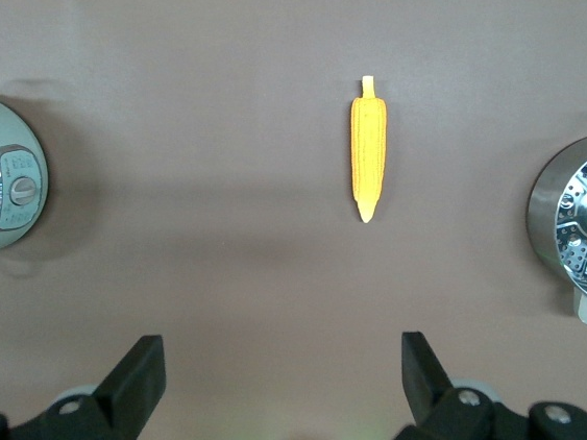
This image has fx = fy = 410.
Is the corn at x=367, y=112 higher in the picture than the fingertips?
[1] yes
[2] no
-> 1
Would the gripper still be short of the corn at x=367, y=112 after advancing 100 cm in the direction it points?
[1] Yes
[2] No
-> 2
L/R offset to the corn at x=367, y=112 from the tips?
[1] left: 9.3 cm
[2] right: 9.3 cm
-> 2
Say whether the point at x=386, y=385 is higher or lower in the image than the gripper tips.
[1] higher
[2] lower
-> 2
